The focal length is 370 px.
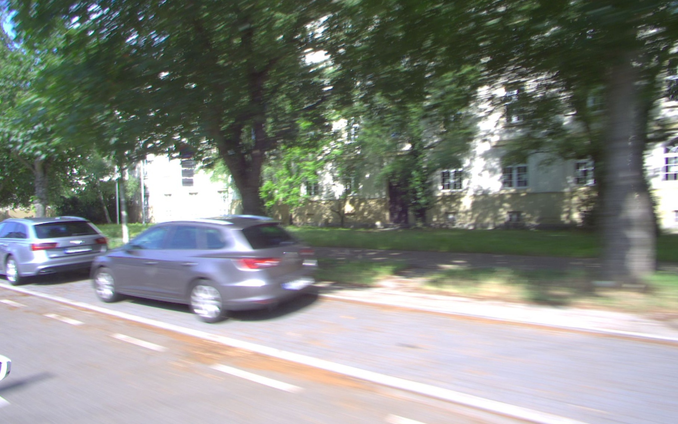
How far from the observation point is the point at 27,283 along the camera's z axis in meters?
8.26

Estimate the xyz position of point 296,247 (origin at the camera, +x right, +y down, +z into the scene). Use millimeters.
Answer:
(-647, 522, 5565)

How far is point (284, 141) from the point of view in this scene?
10.4 metres

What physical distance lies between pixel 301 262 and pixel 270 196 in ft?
78.9

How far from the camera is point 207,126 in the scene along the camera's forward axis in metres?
6.33

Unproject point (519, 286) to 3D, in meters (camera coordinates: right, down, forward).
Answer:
(2.92, 1.15, 5.94)

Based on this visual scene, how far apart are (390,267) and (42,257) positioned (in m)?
7.72

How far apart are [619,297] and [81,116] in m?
8.97

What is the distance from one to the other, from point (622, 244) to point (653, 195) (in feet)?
45.6

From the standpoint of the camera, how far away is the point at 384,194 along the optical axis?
92.7 ft

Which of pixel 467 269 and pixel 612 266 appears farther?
pixel 467 269

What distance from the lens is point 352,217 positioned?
97.5 ft

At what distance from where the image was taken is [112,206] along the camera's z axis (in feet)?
134

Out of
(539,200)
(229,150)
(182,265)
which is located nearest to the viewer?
(182,265)

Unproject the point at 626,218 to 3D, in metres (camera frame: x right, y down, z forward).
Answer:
(4.50, 0.10, 5.78)

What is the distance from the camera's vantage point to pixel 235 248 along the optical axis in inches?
199

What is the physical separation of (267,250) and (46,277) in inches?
284

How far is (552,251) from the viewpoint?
10514 mm

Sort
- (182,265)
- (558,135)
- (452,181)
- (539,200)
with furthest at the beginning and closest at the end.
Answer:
(452,181) → (539,200) → (558,135) → (182,265)

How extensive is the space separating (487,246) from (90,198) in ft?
129

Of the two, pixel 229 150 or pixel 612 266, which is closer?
pixel 612 266

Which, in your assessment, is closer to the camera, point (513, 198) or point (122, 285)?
point (122, 285)

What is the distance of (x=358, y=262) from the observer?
948 centimetres
